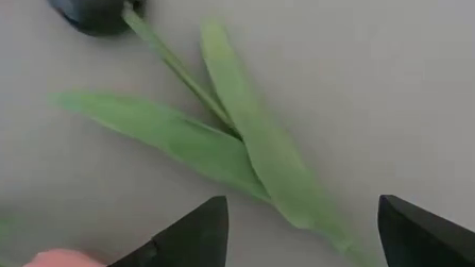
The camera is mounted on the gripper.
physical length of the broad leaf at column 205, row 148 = 71 mm
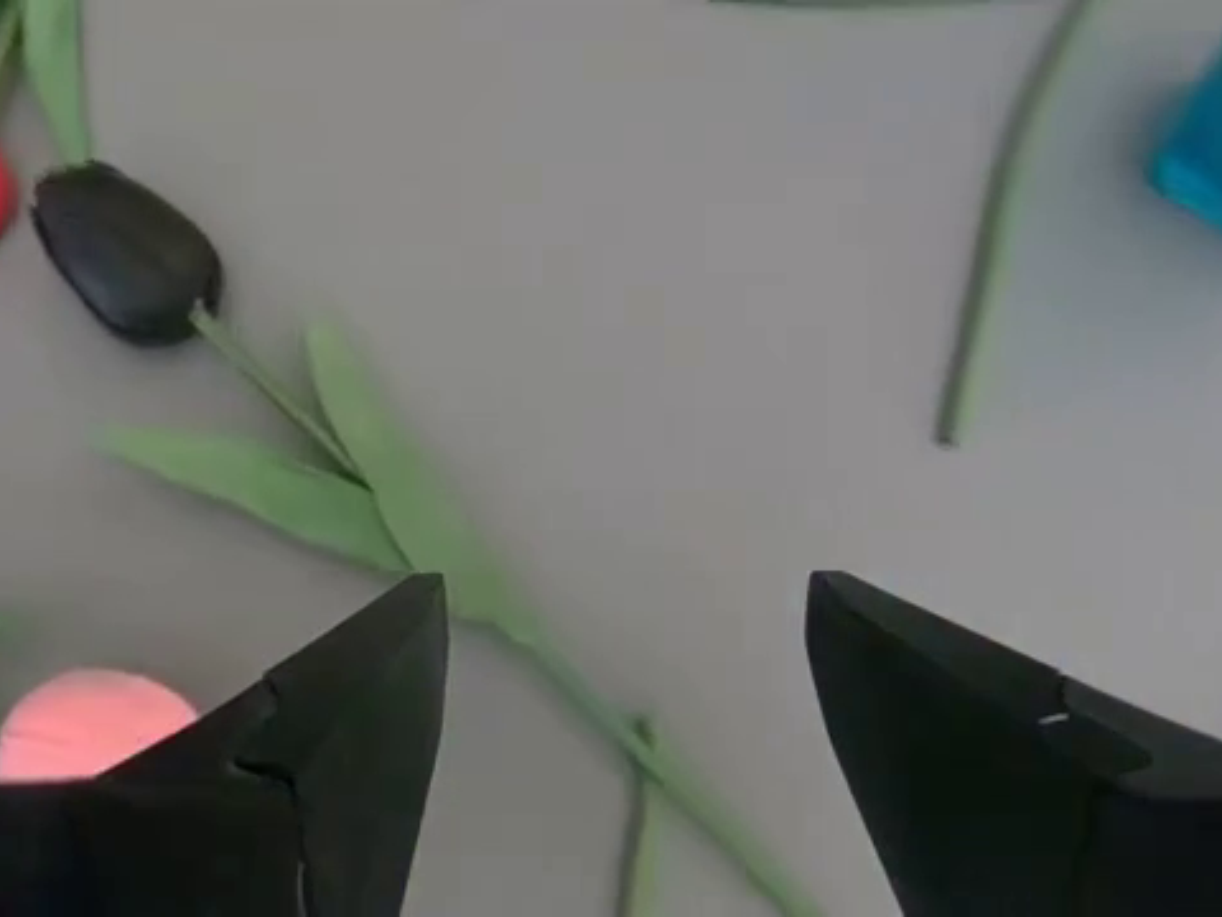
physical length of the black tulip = 46 mm
